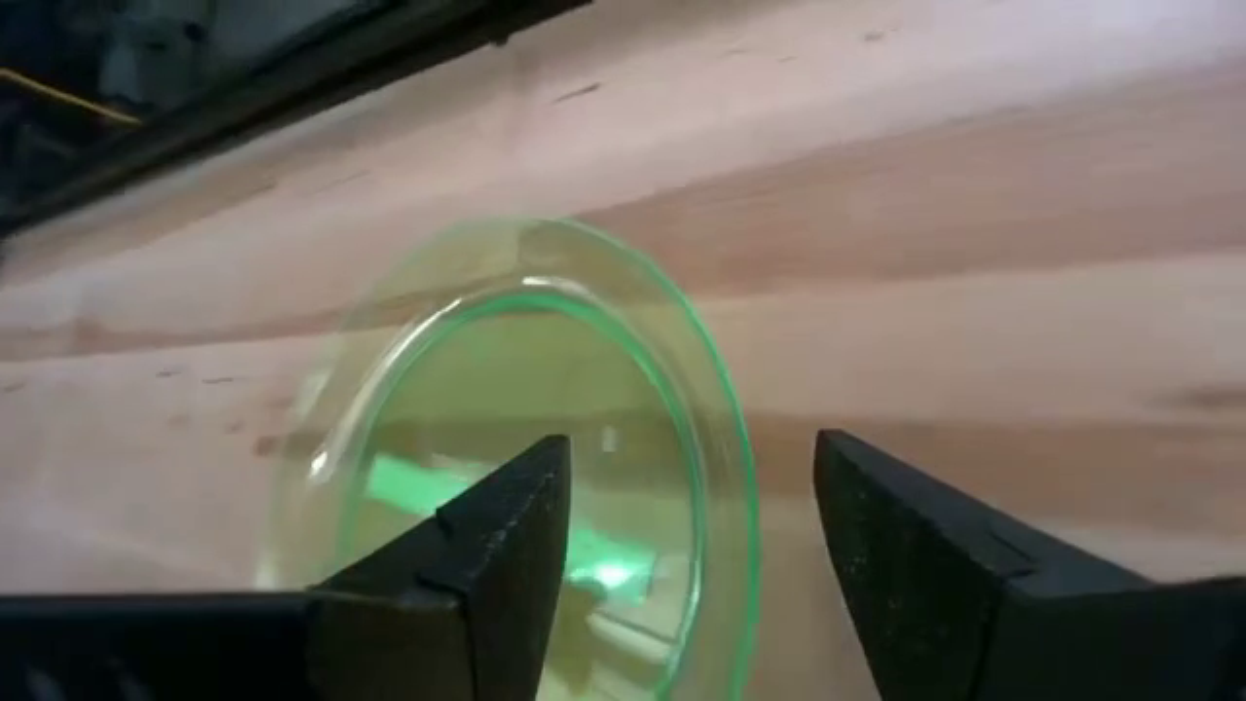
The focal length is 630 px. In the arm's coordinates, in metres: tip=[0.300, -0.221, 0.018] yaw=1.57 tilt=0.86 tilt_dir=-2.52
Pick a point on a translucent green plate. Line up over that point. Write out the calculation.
Translucent green plate: pixel (526, 337)
Going straight down, the gripper lands at: (757, 474)
Gap right in the image ≈ -0.063 m
Gap up in the image ≈ 0.040 m
Image right, in the arm's axes = (cos(yaw), sin(yaw)) = (cos(1.57), sin(1.57)) = (0.001, 1.000)
Image up, in the arm's axes = (-sin(yaw), cos(yaw)) = (-1.000, 0.001)
Move = gap right × image right + gap up × image up = -0.063 × (0.001, 1.000) + 0.040 × (-1.000, 0.001) = (-0.040, -0.063) m
Goal = tip + move = (0.300, -0.221) + (-0.040, -0.063) = (0.260, -0.284) m
Length of the move = √((-0.040)² + (-0.063)²) = 0.075 m
Lined up before the move (within 0.02 m)? 0.075 ≥ 0.02, so no
